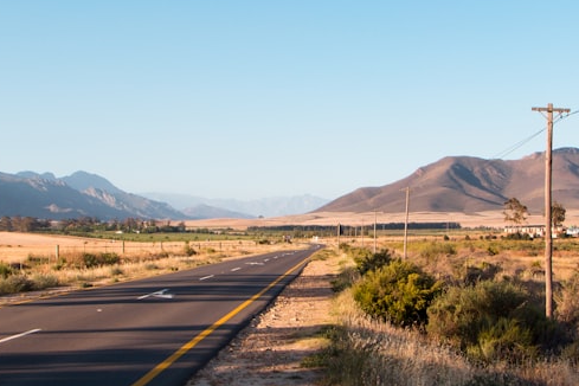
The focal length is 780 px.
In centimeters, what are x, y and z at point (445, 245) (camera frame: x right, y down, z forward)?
(1293, 434, 6541)

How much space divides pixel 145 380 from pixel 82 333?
5.41 metres

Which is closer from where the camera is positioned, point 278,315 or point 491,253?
point 278,315

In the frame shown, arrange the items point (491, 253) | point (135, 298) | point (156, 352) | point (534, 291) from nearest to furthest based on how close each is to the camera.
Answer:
point (156, 352), point (135, 298), point (534, 291), point (491, 253)

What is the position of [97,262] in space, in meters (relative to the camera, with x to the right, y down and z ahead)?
(-12.08, 4.35, 49.17)

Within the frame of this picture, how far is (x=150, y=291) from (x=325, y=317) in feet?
30.4

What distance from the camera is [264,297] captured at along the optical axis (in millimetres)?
26492

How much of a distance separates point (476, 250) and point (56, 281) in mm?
40045

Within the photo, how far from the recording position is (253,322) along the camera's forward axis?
1961 centimetres

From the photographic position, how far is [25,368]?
11716mm

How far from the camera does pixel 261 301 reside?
82.5 ft

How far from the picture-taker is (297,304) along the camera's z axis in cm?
2472

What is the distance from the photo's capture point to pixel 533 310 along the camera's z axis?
18934mm

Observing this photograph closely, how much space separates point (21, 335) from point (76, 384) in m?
5.33

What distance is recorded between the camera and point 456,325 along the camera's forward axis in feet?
59.4

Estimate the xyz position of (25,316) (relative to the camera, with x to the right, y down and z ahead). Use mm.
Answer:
(-6459, 3020, 19122)

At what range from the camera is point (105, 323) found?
18.0 metres

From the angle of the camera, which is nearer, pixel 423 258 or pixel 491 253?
pixel 423 258

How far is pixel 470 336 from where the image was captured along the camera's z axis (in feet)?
58.8

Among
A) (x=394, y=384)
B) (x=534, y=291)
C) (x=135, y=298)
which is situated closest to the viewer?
(x=394, y=384)

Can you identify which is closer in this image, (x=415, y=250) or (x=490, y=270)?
(x=490, y=270)

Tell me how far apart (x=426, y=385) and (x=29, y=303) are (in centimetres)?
1587

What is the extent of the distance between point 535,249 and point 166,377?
67259mm
